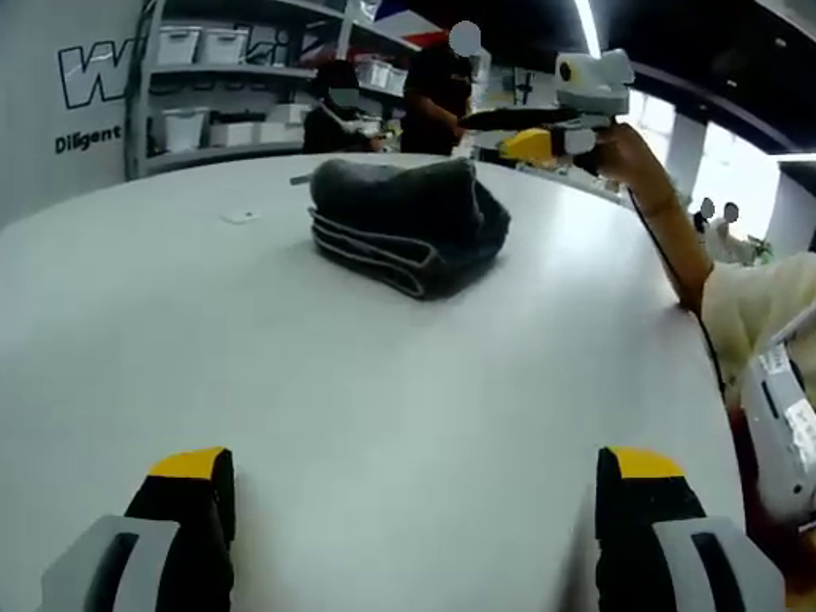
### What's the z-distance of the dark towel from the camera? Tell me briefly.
About 27.9 cm from the camera.

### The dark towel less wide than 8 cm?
No.

